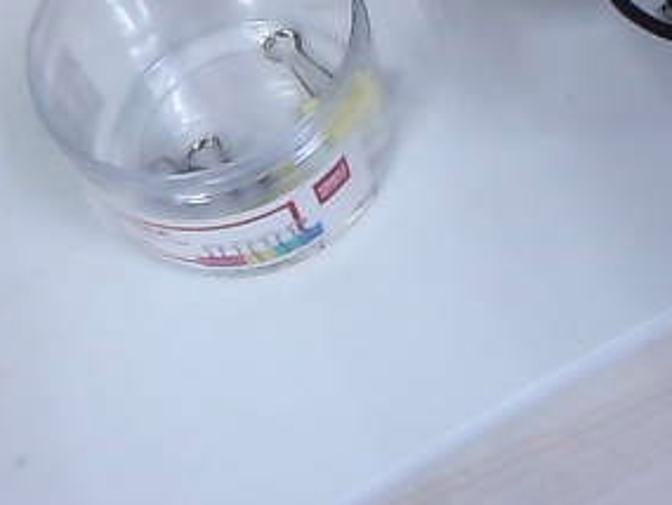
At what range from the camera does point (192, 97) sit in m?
0.37

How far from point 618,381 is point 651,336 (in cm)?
5.5

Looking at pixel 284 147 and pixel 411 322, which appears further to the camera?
pixel 411 322

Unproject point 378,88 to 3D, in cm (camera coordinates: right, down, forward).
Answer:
(1.3, -5.1, 32.9)

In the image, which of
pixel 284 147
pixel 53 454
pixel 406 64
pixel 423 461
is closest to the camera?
pixel 284 147

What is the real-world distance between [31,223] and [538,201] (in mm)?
170

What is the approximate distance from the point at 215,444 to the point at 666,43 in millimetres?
195

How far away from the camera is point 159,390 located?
33.5cm

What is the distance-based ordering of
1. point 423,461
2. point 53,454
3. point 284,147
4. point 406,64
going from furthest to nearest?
1. point 406,64
2. point 53,454
3. point 423,461
4. point 284,147

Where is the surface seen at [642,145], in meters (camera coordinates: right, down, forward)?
(0.098, -0.034, 0.338)

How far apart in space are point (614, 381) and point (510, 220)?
75 millimetres

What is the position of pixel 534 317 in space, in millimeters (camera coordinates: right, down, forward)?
(60, 19, 323)

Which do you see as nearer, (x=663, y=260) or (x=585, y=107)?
(x=663, y=260)

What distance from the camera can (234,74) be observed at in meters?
0.37

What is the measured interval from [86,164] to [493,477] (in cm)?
17.1

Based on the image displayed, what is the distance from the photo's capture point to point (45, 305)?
1.158 ft

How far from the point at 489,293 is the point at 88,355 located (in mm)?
127

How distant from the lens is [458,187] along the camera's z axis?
34.4cm

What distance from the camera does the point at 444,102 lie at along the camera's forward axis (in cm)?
35.7

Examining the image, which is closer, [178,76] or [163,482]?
[163,482]

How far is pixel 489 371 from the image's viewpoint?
319 millimetres

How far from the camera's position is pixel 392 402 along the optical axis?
0.32 metres

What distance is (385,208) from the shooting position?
13.60 inches
